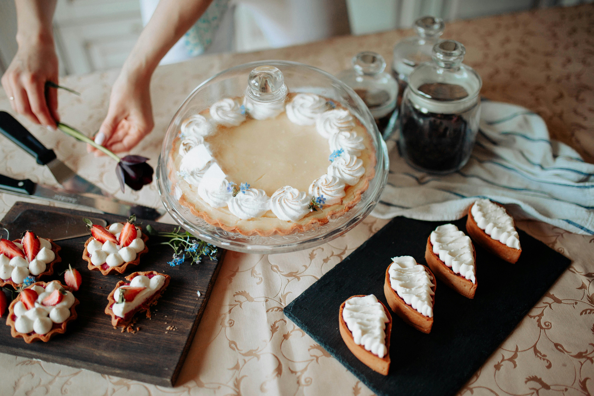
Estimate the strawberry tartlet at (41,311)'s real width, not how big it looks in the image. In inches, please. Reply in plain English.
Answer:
Around 3.0 inches, I'd say.
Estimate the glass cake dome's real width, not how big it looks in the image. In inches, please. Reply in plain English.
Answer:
Around 11.3 inches, I'd say.
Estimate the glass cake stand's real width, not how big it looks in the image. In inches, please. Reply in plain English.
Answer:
Around 11.6 inches, I'd say.
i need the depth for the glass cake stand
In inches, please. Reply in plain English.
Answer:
That's 25.7 inches.
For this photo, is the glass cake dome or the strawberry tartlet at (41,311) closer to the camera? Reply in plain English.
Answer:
Should be the strawberry tartlet.
